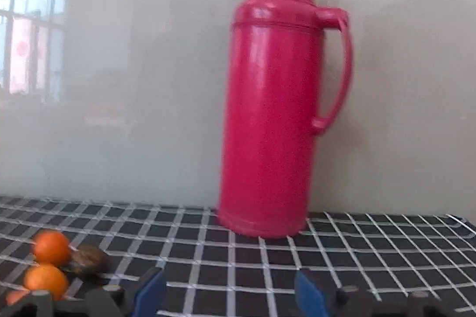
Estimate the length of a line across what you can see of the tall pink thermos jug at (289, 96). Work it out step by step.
Real size ≈ 15.5 cm
Opposite edges: (227, 92), (344, 101)
Size in the image = sqrt((344 - 227)^2 + (101 - 92)^2) = 117 px
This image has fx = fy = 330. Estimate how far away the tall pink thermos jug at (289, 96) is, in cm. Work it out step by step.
Distance from the camera = focal length * real size / size in the image = 330 * 15.5 / 117 = 43.7 cm
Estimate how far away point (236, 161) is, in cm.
44.0
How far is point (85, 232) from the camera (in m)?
0.408
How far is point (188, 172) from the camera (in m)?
0.537
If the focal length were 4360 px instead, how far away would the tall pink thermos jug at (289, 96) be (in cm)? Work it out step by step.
Distance from the camera = focal length * real size / size in the image = 4360 * 15.5 / 117 = 577.6 cm
